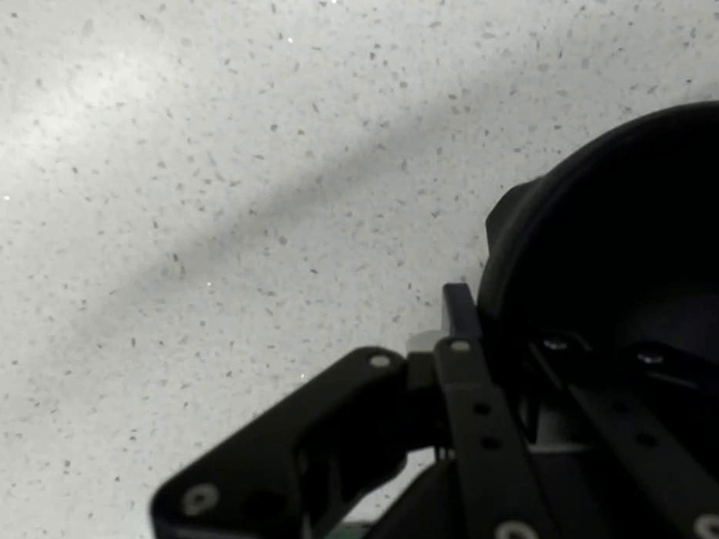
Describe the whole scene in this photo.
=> A black robotic gripper reaches in from the bottom of the view, with its jaws at the rim of a round, dark container on the right. The surface underneath is pale and speckled, with a soft shadow running diagonally across it. Much of the surface on the left is empty.
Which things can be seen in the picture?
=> A black gripper, a round black container and a speckled light-coloured surface are in view.
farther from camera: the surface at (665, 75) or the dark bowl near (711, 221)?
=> The surface at (665, 75)
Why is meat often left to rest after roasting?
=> Resting helps the meat keep more of its juices when it is cut.
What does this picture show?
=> It shows a black mechanical gripper at the edge of a dark, round vessel on a pale speckled surface.
